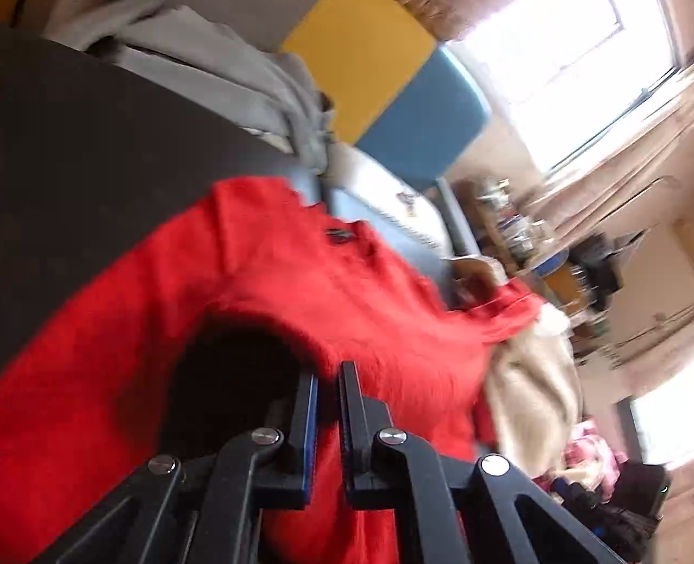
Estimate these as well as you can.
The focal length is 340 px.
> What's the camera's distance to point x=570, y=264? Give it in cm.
211.7
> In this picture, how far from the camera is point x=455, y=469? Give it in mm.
73
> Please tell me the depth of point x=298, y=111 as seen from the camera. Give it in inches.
28.1
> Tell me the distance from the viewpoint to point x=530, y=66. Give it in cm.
113.7
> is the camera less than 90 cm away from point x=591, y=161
No
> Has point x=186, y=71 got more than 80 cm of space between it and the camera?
No
